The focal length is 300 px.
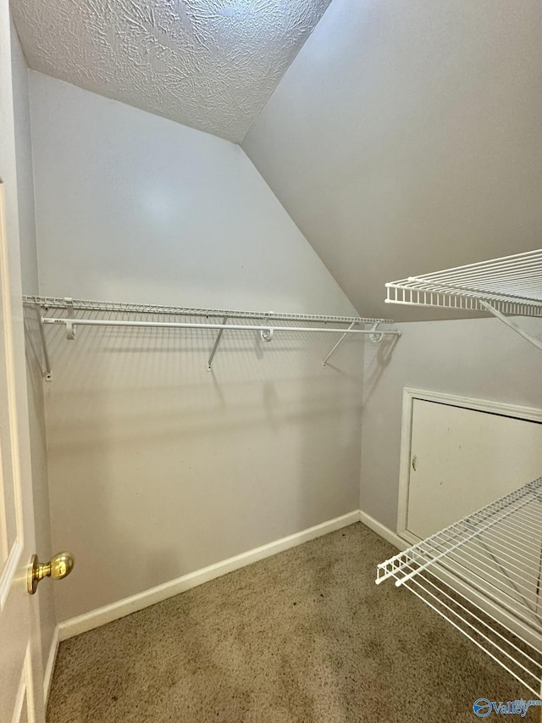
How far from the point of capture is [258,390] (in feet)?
5.96

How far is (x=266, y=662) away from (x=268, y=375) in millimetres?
1333

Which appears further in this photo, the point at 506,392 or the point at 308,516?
the point at 308,516

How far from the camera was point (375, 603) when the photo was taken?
62.9 inches

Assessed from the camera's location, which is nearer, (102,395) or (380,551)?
(102,395)

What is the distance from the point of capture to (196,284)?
1575 mm

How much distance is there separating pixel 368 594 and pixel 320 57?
8.08 feet

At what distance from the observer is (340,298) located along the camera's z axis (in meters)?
2.06

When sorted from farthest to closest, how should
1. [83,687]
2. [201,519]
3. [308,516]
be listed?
[308,516]
[201,519]
[83,687]

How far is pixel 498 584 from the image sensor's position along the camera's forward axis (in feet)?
5.01

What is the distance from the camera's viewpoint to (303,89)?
1.21 meters

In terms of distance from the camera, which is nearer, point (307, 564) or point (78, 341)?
point (78, 341)

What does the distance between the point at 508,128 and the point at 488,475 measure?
1.50m

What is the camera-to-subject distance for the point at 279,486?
194cm

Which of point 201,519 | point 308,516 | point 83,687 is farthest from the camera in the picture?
point 308,516

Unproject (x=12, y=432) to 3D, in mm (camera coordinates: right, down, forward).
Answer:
(-455, 125, 532)

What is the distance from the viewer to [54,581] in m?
1.38

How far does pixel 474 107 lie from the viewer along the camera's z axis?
928 millimetres

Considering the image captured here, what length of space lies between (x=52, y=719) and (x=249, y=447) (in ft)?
4.14

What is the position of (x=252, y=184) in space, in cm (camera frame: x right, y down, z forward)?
(-10, -99, 170)

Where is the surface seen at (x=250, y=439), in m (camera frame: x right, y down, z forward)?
(-0.12, 0.47, 1.81)

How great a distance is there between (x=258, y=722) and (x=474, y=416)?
161cm

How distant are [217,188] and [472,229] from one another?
122 centimetres
